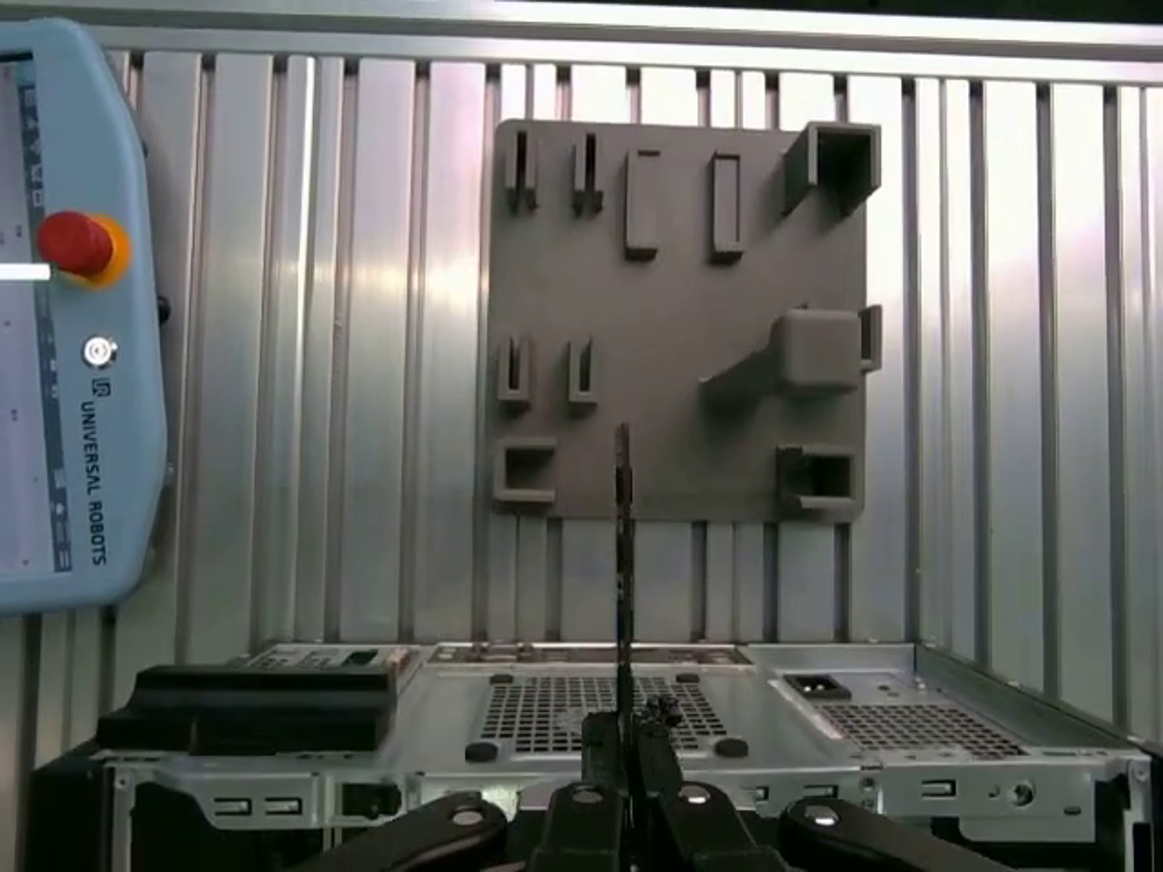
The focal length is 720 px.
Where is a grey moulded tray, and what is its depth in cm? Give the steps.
Location: (676, 267)
Edge pixels: (489, 321), (878, 323)
Size in pixels = √((878 - 489)² + (323 - 321)²) = 389 px
Real size ≈ 20.1 cm
Depth = focal length · real size / size in pixels = 720 · 20.1 / 389 = 37.2 cm
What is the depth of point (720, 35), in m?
0.408
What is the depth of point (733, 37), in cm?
40.9
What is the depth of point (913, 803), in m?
0.223
